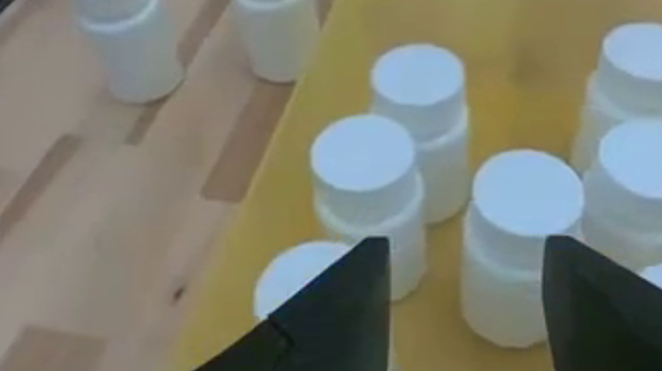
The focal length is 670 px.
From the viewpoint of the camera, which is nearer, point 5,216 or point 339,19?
point 339,19

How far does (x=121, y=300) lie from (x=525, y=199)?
172 millimetres

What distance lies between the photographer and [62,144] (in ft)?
1.151

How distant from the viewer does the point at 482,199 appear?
0.207 metres

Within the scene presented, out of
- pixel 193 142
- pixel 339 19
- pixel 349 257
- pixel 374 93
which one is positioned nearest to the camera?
pixel 349 257

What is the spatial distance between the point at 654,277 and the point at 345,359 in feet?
0.475

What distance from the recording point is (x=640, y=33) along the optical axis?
9.78 inches

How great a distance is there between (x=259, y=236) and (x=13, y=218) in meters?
0.155

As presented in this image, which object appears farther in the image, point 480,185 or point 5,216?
point 5,216

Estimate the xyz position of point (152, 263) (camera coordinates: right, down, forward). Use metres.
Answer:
(-0.075, 0.033, 0.296)

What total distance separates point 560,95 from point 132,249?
219 mm

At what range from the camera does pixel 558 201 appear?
0.202 metres

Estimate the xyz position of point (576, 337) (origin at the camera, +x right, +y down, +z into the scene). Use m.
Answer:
(0.033, 0.020, 0.088)

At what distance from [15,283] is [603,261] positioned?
26.9 cm

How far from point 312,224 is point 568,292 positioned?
164mm

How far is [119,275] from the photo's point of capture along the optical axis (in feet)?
0.964

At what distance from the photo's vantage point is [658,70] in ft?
0.771

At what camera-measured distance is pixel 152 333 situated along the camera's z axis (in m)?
0.274

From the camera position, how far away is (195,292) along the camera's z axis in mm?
284

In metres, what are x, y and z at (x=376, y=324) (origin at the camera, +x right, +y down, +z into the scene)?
(0.006, 0.017, 0.085)

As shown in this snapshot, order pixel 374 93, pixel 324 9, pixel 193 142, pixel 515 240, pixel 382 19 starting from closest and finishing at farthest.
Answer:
pixel 515 240, pixel 374 93, pixel 382 19, pixel 193 142, pixel 324 9

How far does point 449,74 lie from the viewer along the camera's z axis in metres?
0.246
